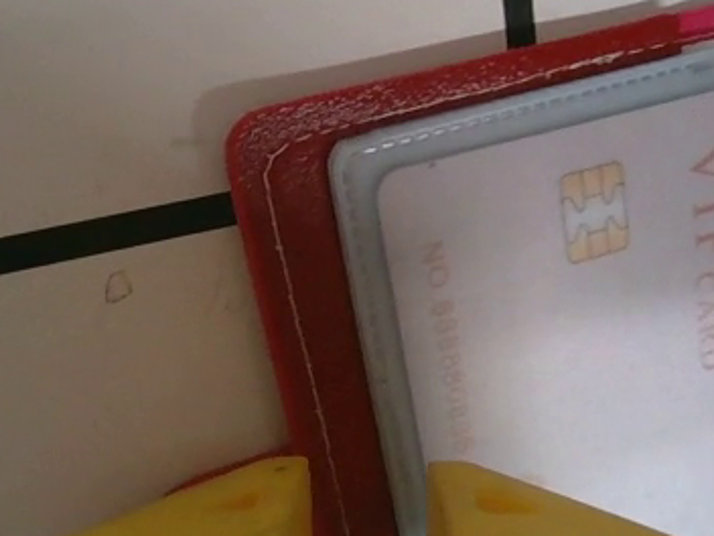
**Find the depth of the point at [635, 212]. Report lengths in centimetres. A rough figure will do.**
~10 cm

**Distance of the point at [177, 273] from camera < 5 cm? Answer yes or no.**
No

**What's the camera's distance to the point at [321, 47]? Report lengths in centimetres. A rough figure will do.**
~9 cm

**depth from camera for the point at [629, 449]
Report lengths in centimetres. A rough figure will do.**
~11 cm

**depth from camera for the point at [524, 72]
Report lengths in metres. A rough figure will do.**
~0.09 m

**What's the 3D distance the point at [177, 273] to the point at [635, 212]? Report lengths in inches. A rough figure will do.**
~2 in

